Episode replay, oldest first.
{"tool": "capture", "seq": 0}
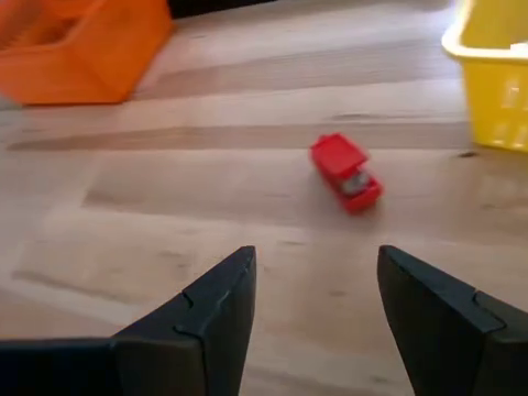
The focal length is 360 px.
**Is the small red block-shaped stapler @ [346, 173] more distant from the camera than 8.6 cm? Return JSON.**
{"result": true}

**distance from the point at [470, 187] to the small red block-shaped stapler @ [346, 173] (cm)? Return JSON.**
{"result_cm": 5.1}

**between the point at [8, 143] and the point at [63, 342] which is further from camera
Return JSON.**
{"result": "point at [8, 143]"}

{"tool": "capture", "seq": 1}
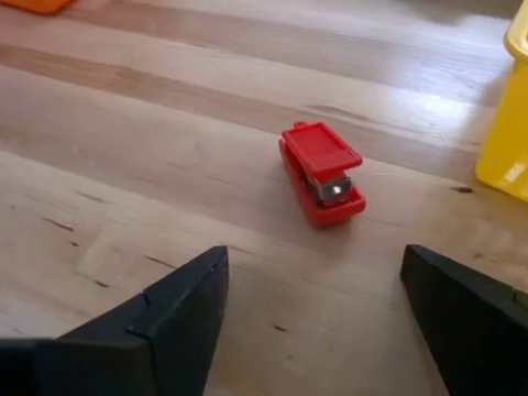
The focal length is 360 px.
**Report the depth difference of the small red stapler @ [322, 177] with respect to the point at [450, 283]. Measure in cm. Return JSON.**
{"result_cm": 2.6}

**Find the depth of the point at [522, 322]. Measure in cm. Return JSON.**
{"result_cm": 5.8}

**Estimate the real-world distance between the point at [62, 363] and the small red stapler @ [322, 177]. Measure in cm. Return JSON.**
{"result_cm": 7.9}

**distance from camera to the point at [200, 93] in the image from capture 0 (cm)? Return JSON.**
{"result_cm": 24.2}

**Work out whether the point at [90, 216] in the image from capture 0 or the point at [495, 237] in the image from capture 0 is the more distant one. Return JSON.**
{"result": "point at [90, 216] in the image from capture 0"}

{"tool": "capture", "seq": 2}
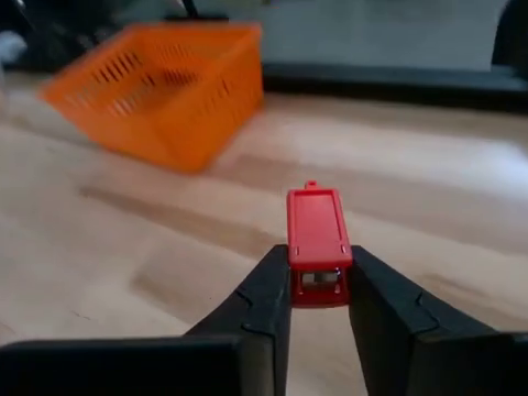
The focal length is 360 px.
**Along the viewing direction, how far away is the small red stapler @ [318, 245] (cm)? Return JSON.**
{"result_cm": 9.7}

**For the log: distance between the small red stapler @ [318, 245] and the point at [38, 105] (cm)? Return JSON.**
{"result_cm": 45.4}

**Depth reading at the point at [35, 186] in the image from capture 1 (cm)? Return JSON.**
{"result_cm": 14.2}

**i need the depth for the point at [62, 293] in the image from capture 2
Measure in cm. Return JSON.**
{"result_cm": 21.8}

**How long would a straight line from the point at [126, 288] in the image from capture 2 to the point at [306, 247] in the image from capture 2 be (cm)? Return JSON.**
{"result_cm": 14.5}

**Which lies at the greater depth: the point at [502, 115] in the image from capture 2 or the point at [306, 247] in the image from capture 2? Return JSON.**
{"result": "point at [502, 115] in the image from capture 2"}

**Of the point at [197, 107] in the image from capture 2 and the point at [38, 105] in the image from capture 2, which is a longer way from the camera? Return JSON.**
{"result": "point at [38, 105] in the image from capture 2"}

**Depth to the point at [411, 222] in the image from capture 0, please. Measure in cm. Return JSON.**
{"result_cm": 14.0}

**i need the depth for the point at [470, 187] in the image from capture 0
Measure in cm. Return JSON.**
{"result_cm": 13.8}

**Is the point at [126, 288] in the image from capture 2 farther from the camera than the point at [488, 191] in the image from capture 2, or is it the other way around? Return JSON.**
{"result": "point at [126, 288] in the image from capture 2"}

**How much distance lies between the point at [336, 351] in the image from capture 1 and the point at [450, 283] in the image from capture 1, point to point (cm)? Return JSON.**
{"result_cm": 3.8}

